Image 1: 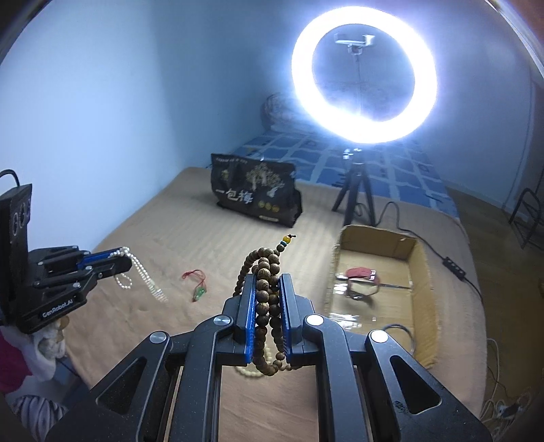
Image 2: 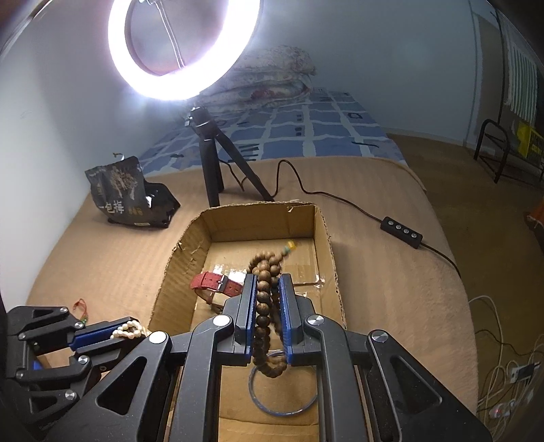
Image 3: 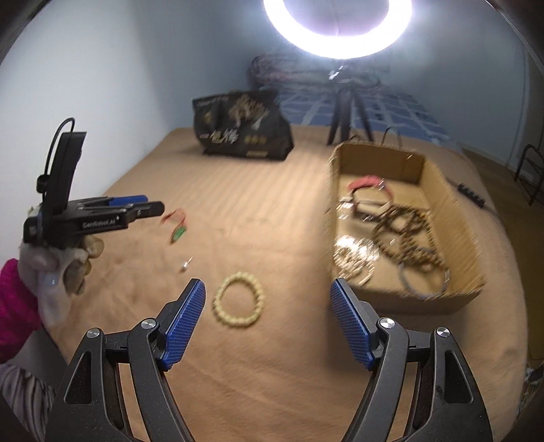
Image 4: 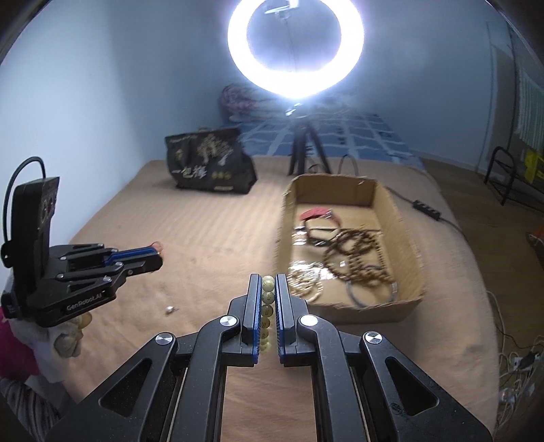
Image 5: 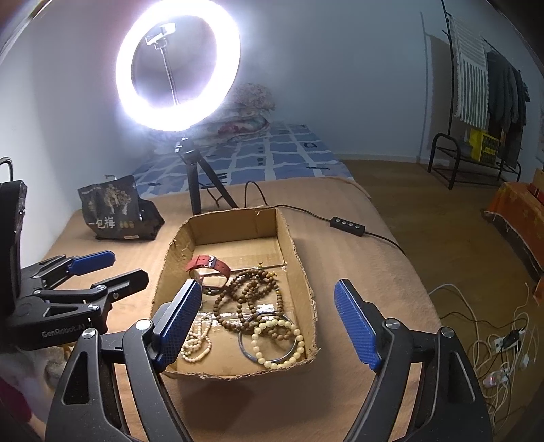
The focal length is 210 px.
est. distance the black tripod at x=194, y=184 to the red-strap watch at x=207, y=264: 17.7 centimeters
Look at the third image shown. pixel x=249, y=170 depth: 40.5 centimeters
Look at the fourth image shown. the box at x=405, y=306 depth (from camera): 17.2 centimeters
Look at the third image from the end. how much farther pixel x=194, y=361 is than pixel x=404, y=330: 10.9 centimeters
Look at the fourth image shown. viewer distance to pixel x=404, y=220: 34.6 centimeters
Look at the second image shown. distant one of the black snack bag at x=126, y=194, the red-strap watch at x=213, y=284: the black snack bag
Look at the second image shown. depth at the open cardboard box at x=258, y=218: 28.0 centimeters
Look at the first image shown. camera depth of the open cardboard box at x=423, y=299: 25.8 centimeters
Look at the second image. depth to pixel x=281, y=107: 88.7 centimeters
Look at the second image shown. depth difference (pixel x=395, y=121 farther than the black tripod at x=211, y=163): 92.0 centimeters
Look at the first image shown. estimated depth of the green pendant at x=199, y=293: 35.3 centimeters
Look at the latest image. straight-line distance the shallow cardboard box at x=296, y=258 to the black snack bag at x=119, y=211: 39.8 centimeters
